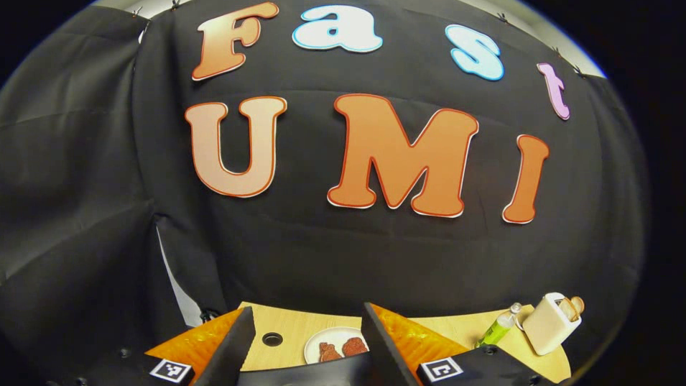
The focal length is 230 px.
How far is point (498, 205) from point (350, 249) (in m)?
0.428

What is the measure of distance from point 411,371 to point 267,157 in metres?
0.558

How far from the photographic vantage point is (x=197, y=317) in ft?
2.568

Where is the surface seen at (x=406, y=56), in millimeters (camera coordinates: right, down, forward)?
(166, -374, 451)

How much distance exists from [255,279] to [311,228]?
0.309 meters

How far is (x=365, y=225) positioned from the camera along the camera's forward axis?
563mm

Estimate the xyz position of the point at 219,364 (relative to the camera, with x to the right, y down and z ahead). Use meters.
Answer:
(-0.053, 0.089, 0.065)

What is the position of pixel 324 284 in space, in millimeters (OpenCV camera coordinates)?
(-49, 302, 622)

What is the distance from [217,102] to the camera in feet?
1.678

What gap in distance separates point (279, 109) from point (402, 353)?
55.8cm

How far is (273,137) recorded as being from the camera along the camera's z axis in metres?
0.526

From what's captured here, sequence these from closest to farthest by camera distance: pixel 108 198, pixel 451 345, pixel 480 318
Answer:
pixel 451 345 < pixel 108 198 < pixel 480 318

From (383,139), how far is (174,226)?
761mm

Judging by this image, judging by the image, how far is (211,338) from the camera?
0.084 metres

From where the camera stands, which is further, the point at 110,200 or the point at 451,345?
the point at 110,200

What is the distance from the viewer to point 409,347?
0.088 m

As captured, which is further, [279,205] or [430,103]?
[279,205]

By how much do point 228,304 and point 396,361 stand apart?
3.366 feet

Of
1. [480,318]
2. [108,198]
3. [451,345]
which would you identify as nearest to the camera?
[451,345]

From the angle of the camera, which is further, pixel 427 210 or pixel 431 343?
pixel 427 210

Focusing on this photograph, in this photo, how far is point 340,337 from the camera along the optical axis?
0.497 m

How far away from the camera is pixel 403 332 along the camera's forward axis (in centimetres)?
10.5

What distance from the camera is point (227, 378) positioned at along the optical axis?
0.066 meters
